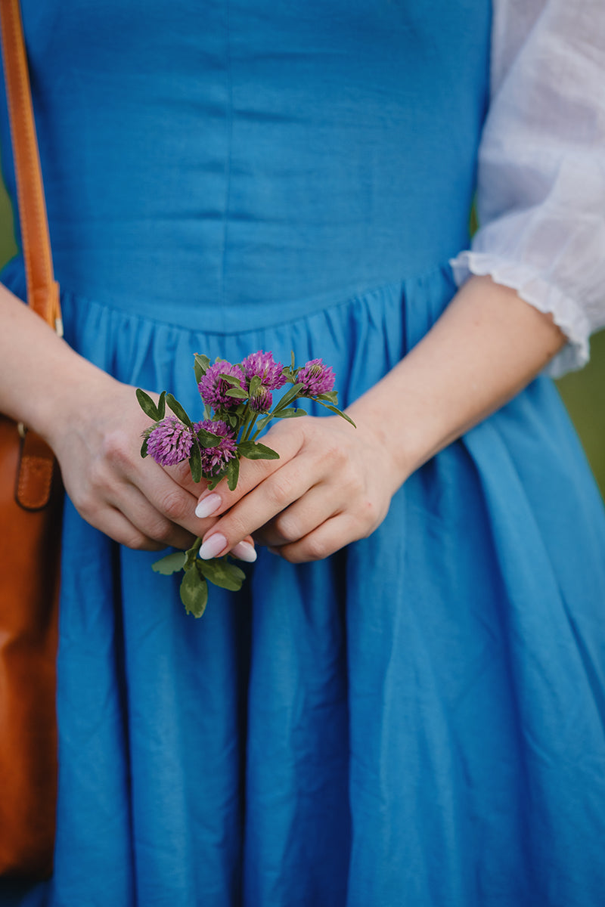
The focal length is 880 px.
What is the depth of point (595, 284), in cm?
63.3
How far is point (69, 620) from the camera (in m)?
0.598
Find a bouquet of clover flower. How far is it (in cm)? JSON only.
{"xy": [227, 441], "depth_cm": 45.3}
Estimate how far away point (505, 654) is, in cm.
61.6
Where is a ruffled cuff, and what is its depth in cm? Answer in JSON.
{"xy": [537, 299], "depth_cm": 62.5}
